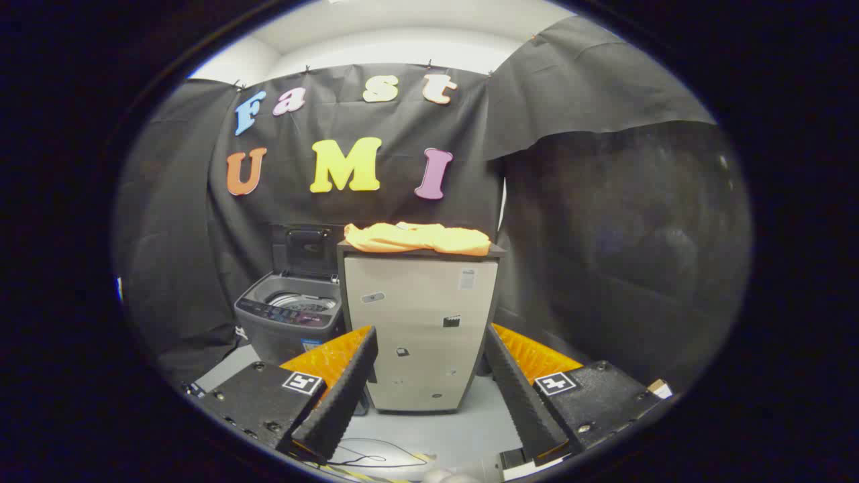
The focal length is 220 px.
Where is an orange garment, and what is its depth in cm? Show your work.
Position in the image: (418, 238)
Edges: (344, 236), (490, 241)
Size in the image = √((490 − 344)² + (241 − 236)²) = 146 px
Real size ≈ 34.3 cm
Distance from the camera = focal length × real size / size in the image = 220 × 34.3 / 146 = 51.7 cm
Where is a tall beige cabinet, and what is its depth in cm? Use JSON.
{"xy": [419, 321], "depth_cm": 50.8}
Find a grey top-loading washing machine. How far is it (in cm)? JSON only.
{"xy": [288, 315], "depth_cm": 46.8}
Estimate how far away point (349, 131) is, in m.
0.904
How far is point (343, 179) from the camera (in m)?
0.953
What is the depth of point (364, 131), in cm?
91.8
